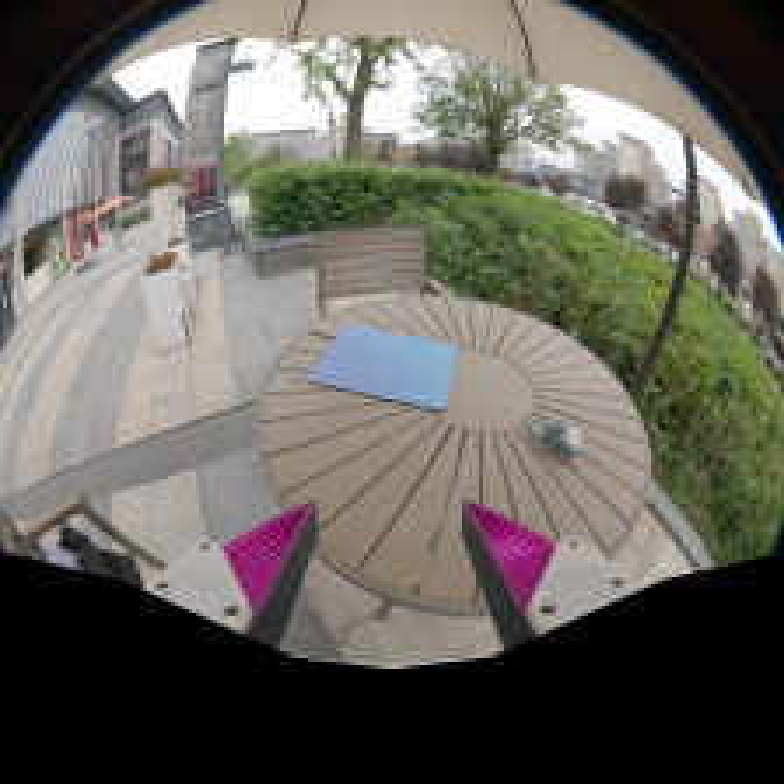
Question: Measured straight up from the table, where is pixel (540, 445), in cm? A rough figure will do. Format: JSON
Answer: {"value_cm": 0}

